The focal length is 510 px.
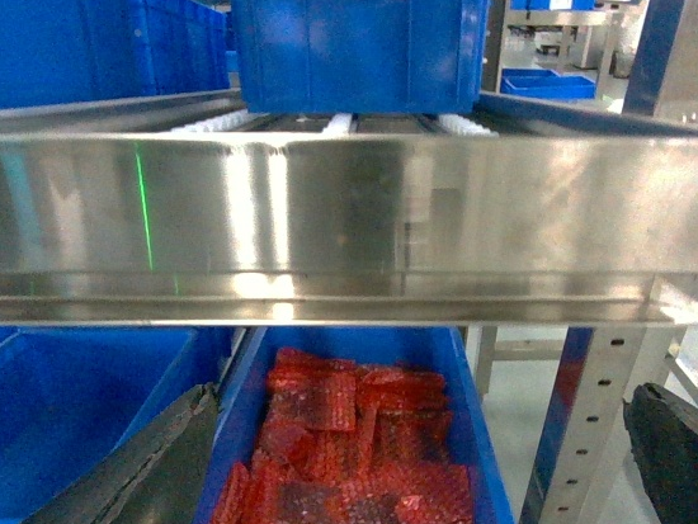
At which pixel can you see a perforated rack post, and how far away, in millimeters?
(593, 426), 498 millimeters

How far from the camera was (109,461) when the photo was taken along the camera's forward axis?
2.98 inches

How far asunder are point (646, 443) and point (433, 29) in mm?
667

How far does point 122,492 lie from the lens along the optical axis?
7.0cm

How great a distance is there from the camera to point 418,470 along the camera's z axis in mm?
645

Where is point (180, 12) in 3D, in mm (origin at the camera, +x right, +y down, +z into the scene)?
(-270, -404, 853)

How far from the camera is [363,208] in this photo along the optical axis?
25.2cm

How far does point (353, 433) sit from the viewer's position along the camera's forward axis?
74.7 centimetres

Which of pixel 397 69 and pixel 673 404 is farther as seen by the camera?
pixel 397 69

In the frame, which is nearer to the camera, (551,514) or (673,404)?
(673,404)

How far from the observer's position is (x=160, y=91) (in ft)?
2.554

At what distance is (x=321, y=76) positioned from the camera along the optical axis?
2.312ft

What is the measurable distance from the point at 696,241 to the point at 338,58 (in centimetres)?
54.9

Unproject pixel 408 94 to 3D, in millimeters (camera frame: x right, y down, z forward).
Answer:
(81, -229, 703)

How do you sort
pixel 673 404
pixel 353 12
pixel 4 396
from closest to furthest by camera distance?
pixel 673 404, pixel 353 12, pixel 4 396

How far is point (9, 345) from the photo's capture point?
864mm

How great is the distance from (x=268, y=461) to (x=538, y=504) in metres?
0.358

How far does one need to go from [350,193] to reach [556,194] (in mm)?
99
